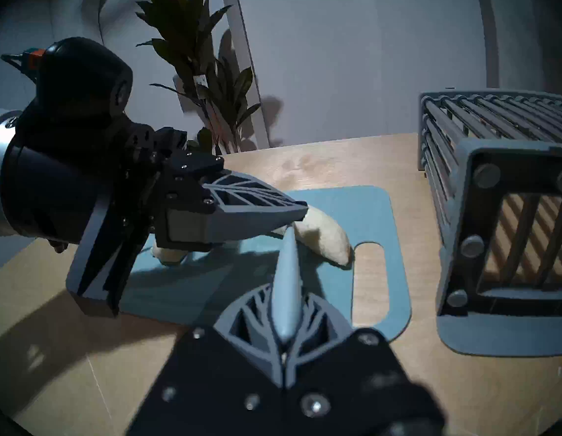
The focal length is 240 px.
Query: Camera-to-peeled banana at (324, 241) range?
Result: 16.3 centimeters.
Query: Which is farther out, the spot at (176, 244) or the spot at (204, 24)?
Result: The spot at (204, 24).
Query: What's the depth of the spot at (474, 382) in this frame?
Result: 8.3 centimeters.
